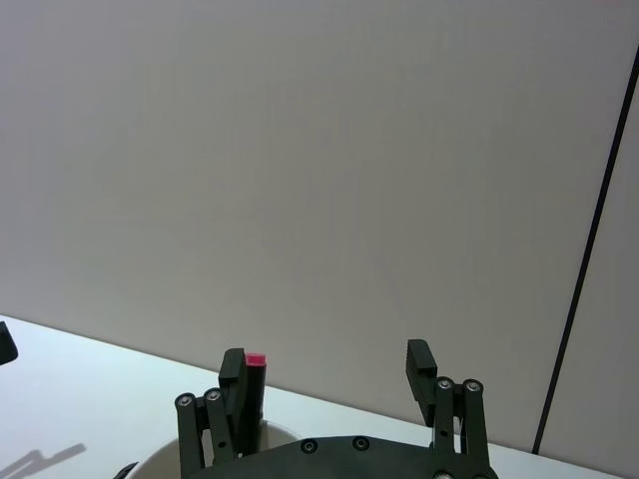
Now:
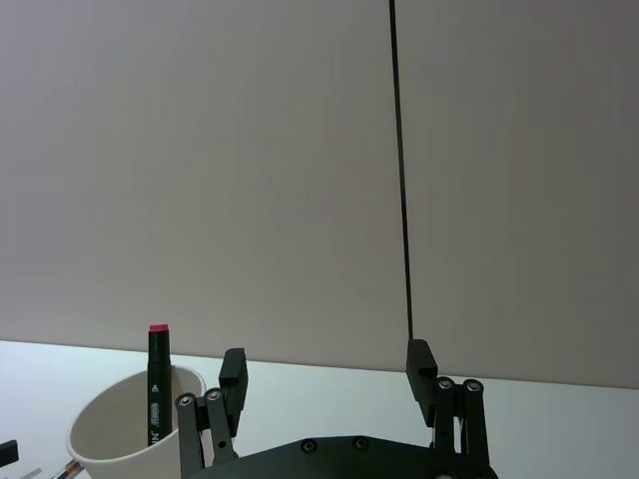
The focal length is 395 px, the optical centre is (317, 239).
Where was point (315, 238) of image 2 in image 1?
[448, 257]
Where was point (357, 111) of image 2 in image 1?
[569, 91]
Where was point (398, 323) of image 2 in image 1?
[537, 390]
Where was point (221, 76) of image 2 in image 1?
[372, 16]
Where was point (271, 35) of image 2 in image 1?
out of view
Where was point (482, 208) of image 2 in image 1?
out of view
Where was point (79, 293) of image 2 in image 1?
[103, 274]
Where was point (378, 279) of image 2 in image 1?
[526, 328]
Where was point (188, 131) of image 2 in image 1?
[303, 86]
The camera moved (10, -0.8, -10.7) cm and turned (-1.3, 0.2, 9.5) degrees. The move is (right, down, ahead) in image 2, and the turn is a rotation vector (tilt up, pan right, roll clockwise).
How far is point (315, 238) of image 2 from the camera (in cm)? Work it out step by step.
Match in image 1: (448, 257)
Lens distortion: small
Without the rotation = (448, 257) rotated by (1.3, -0.2, -9.5) degrees = (447, 226)
Shift in x = 447 - 315 = 132 px
Pixels from centre = 447 - 317 = 130 px
Depth = (focal length · move right - pixels from centre · move ahead) / shift = (395 · 10 - 130 · (-10.7)) / 132 = (3950 - (-1391)) / 132 = 5341 / 132 = 40.5 cm
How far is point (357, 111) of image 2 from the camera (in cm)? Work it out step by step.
Match in image 1: (569, 91)
Lens distortion: small
Without the rotation = (569, 91) rotated by (1.3, -0.2, -9.5) degrees = (541, 41)
Shift in x = 541 - 357 = 184 px
Pixels from centre = 541 - 317 = 224 px
Depth = (focal length · move right - pixels from centre · move ahead) / shift = (395 · 10 - 224 · (-10.7)) / 184 = (3950 - (-2396.8)) / 184 = 6346.8 / 184 = 34.5 cm
